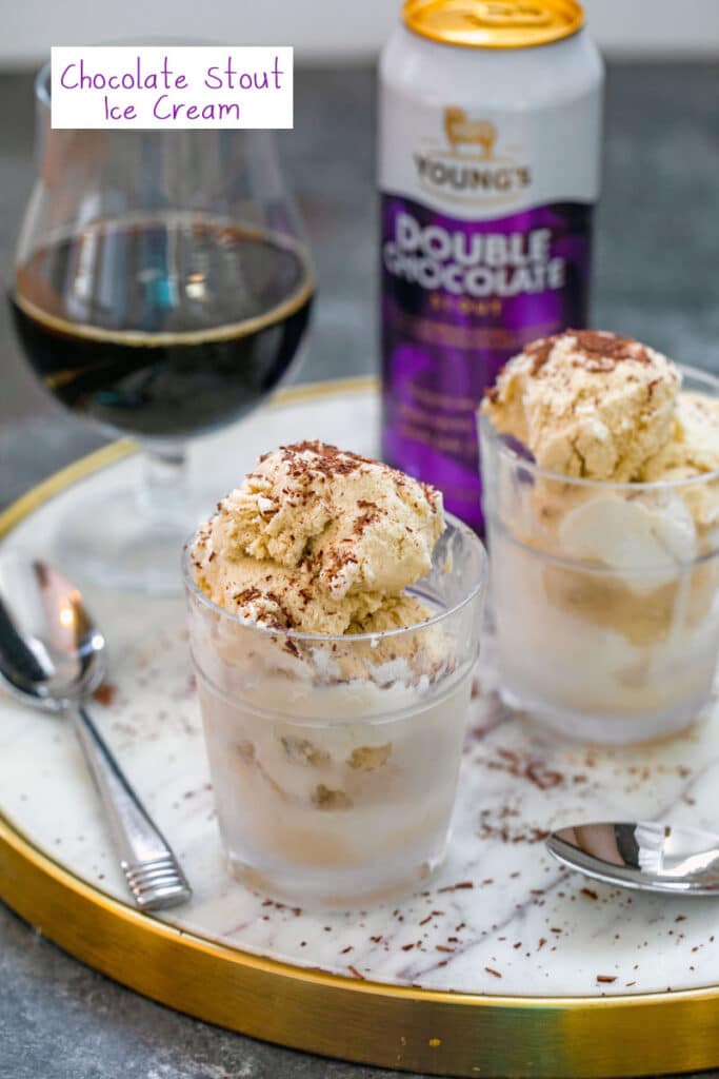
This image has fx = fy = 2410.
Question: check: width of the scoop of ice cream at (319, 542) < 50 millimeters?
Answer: no

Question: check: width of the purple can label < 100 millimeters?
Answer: yes

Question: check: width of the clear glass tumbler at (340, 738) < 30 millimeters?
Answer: no

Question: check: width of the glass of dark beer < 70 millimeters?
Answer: no

